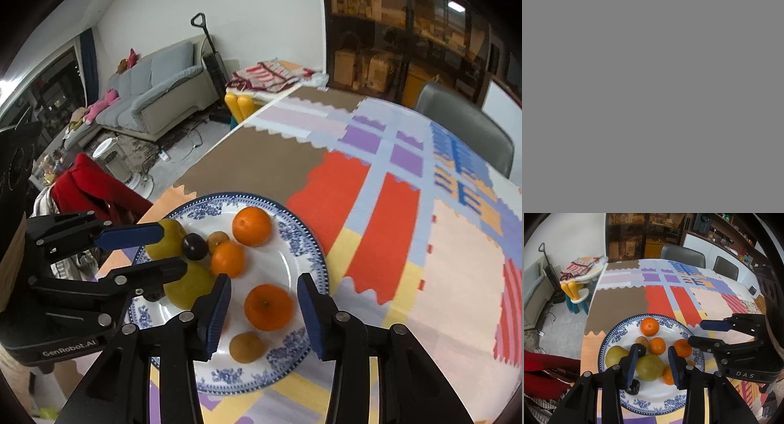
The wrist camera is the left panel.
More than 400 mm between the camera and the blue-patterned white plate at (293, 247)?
No
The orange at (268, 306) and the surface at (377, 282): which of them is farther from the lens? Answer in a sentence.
The surface at (377, 282) sits farther back.
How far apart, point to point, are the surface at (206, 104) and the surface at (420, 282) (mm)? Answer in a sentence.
That's roughly 2110 mm.
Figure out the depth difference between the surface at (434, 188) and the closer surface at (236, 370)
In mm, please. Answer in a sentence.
The surface at (434, 188) sits 81 mm further back.
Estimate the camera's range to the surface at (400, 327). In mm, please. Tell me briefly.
64 mm, roughly.
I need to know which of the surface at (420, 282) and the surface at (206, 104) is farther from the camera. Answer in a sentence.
The surface at (206, 104) is further away.
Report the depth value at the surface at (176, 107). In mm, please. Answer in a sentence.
The camera is 1414 mm from the surface at (176, 107).
